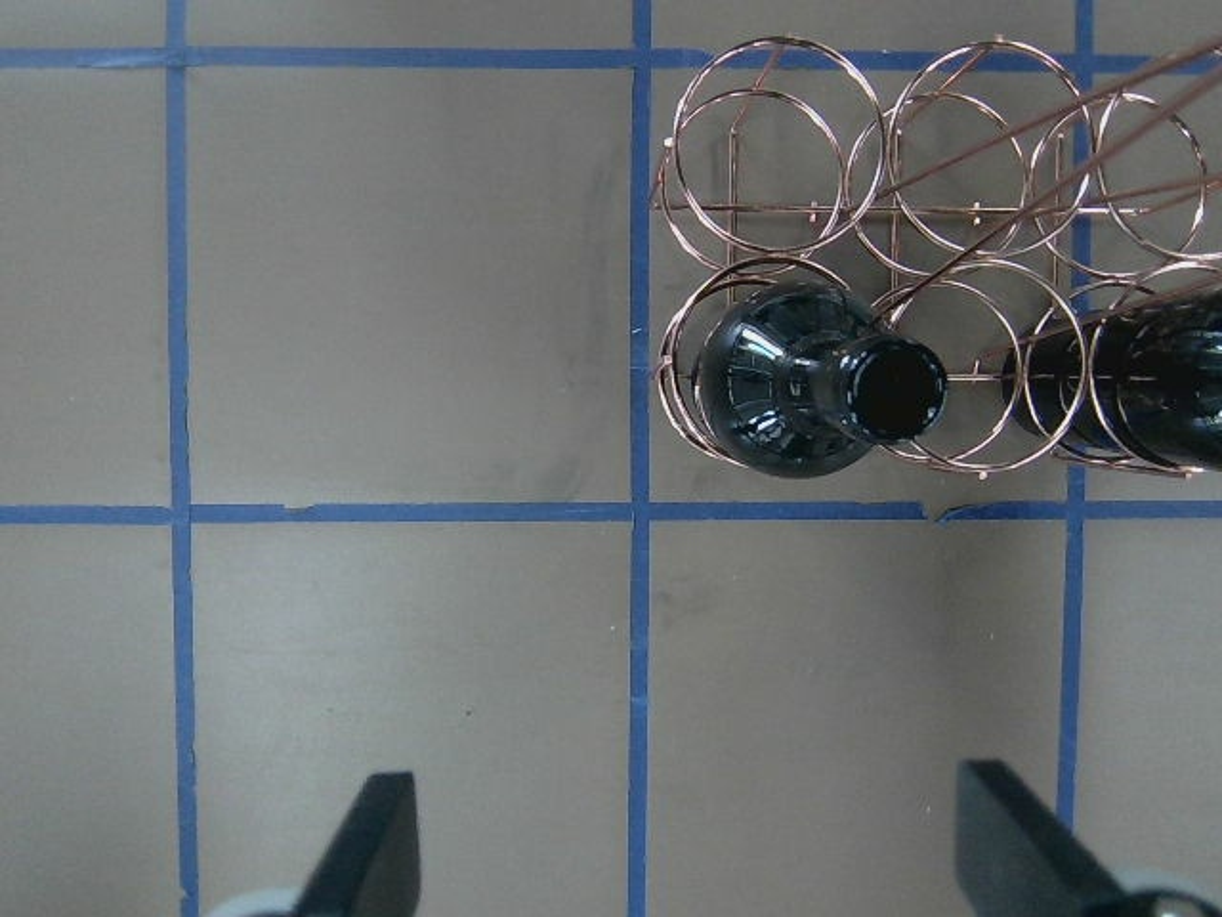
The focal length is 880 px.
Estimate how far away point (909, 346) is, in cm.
22.0
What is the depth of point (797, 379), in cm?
28.2
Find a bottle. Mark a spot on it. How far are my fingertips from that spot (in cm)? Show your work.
Where the fingertips would meet: pixel (682, 785), depth ≈ 16.0 cm
Bottle: pixel (804, 383), depth ≈ 27.7 cm
Ahead = object depth − fingertip depth = 27.7 − 16.0 = 11.7 cm
Right of the fingertips ≈ 4.6 cm
Down from the fingertips ≈ -8.2 cm
Distance = √(ahead² + right² + down²) = √(11.7² + 4.6² + (-8.2)²) = 15.0 cm
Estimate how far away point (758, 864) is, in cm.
48.8
